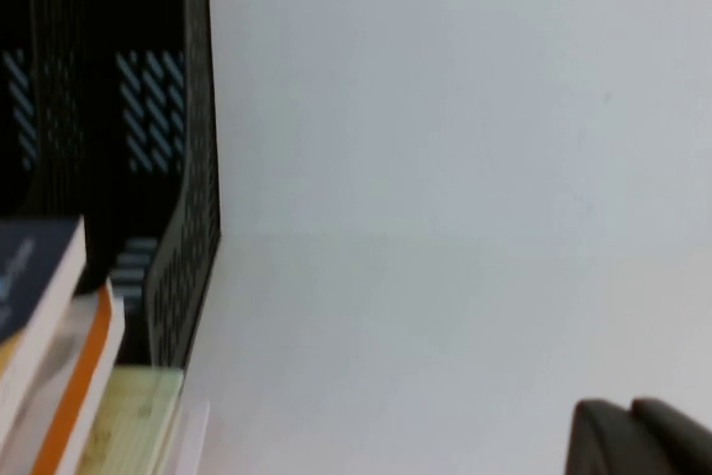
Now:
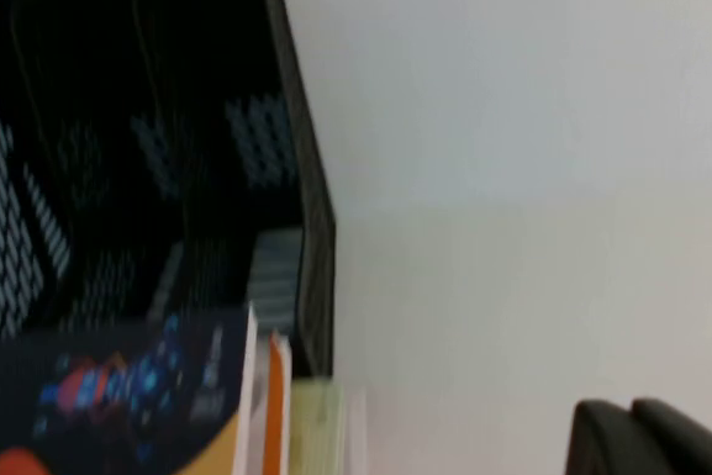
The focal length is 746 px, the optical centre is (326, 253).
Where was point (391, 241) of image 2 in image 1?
[282, 256]
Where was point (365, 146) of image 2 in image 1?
[268, 140]
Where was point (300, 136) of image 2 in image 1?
[196, 100]
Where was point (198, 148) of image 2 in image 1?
[75, 98]
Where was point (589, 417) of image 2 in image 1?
on the gripper
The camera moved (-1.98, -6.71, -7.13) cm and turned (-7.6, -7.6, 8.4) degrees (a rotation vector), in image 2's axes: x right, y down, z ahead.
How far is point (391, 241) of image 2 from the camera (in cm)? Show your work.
In image 1: (282, 256)
Lens distortion: small
Without the rotation = (282, 256) rotated by (7.6, 7.6, -8.4) degrees = (375, 156)
Disparity in y = 156 − 241 = -85 px
Pixels from centre = 156 − 253 = -97 px
Depth = (focal length × move down − pixels from centre × move ahead) ÷ disparity = (746 × (-6.71) − (-97) × (-7.13)) ÷ (-85) = (-5005.66 − 691.61) ÷ (-85) = -5697.27 ÷ (-85) = 67.0 cm
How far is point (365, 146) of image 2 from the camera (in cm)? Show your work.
In image 1: (268, 140)
Lens distortion: small
Without the rotation = (268, 140) rotated by (7.6, 7.6, -8.4) degrees = (343, 40)
Disparity in y = 40 − 146 = -106 px
Pixels from centre = 40 − 253 = -213 px
Depth = (focal length × move down − pixels from centre × move ahead) ÷ disparity = (746 × (-6.71) − (-213) × (-7.13)) ÷ (-106) = (-5005.66 − 1518.69) ÷ (-106) = -6524.35 ÷ (-106) = 61.6 cm
